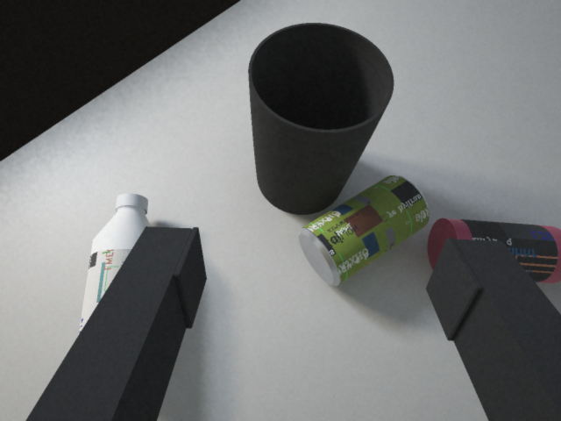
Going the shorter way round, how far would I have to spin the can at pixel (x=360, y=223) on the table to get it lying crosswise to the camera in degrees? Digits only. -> 33
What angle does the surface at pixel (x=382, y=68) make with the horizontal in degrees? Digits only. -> 89
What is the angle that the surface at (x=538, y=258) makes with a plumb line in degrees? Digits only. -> 62
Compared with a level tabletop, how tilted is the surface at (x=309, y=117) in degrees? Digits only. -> 88
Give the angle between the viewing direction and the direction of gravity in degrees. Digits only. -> 24
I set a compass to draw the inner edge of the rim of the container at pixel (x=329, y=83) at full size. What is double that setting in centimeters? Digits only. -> 10.8
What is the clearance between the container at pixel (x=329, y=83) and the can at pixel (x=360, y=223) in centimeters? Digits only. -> 1.3
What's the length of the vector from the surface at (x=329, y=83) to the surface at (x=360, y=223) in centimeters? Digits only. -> 14.4
